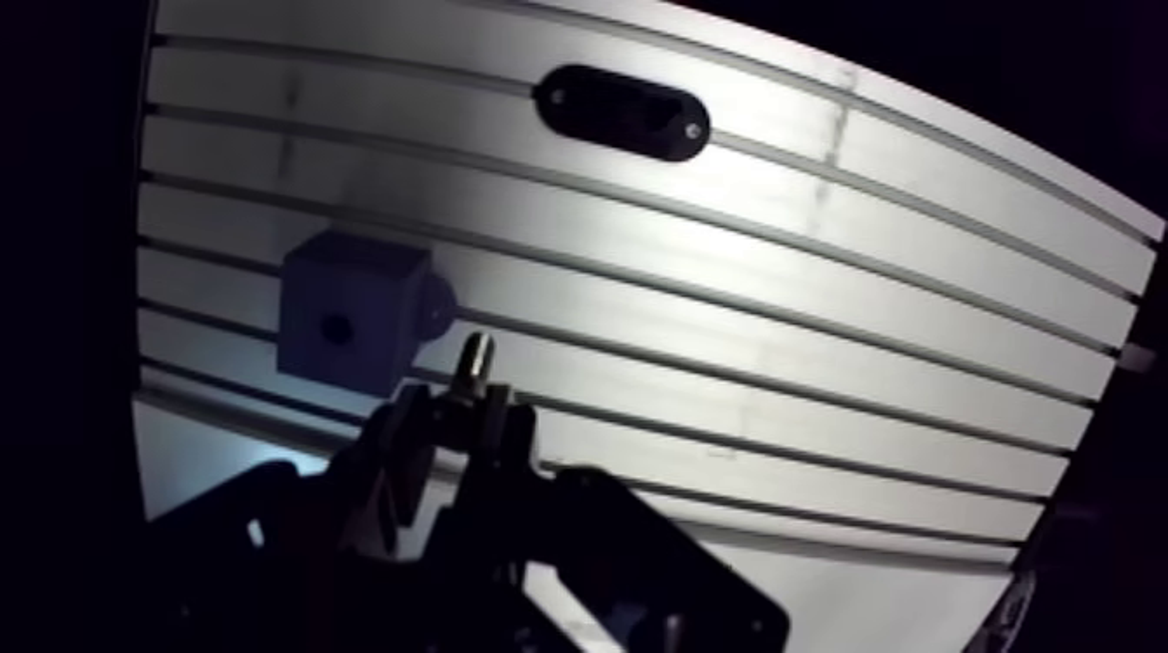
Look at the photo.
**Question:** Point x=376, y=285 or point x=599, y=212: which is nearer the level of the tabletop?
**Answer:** point x=599, y=212

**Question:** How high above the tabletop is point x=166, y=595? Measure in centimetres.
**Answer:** ~34 centimetres

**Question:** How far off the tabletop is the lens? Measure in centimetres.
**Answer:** ~41 centimetres

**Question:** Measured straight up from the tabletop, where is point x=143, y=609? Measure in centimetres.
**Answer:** ~35 centimetres

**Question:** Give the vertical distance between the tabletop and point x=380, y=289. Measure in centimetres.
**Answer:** ~7 centimetres

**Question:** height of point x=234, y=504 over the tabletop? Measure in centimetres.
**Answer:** ~32 centimetres

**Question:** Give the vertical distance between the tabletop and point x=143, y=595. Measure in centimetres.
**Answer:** ~34 centimetres

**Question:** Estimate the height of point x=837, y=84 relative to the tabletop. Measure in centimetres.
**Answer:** ~0 centimetres

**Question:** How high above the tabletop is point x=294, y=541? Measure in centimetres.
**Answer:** ~33 centimetres

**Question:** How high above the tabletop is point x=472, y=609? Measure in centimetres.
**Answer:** ~34 centimetres

